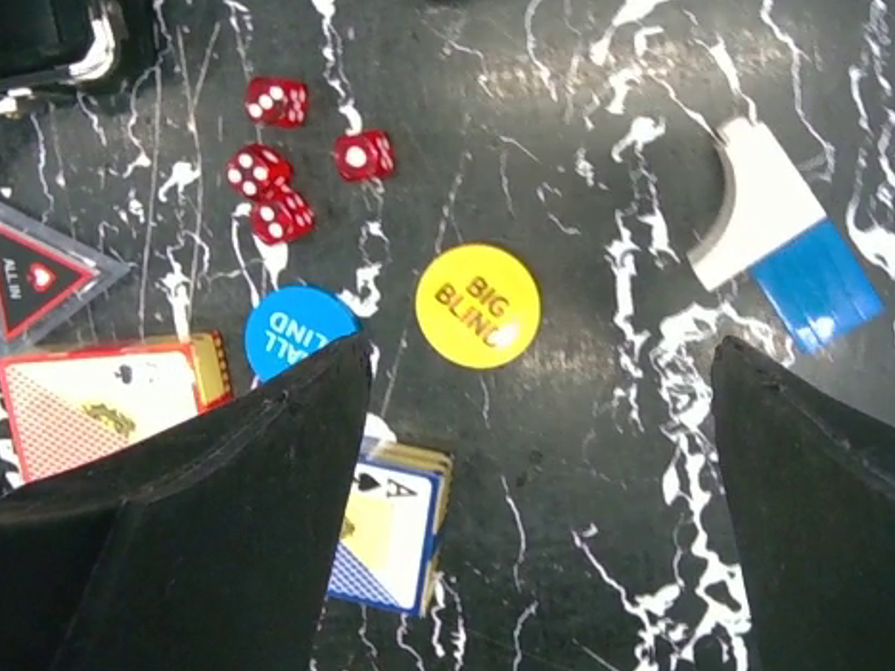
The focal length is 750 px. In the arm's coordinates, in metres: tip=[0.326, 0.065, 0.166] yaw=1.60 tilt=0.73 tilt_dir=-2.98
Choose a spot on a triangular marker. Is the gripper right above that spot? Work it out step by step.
Triangular marker: at (41, 275)
Spot straight below the gripper: (585, 251)
Error right in the picture ≈ -0.231 m
Error up in the picture ≈ -0.014 m
Picture right, in the arm's axes = (cos(yaw), sin(yaw)) = (cos(1.60), sin(1.60)) = (-0.029, 1.000)
Picture up, in the arm's axes = (-sin(yaw), cos(yaw)) = (-1.000, -0.029)
Move = error right × picture right + error up × picture up = -0.231 × (-0.029, 1.000) + (-0.014) × (-1.000, -0.029) = (0.021, -0.231) m
New position = tip + move = (0.326, 0.065) + (0.021, -0.231) = (0.347, -0.166) m
Length of the move = √(0.021² + (-0.231)²) = 0.232 m
Lined up (within 0.02 m)? 0.232 ≥ 0.02, so no
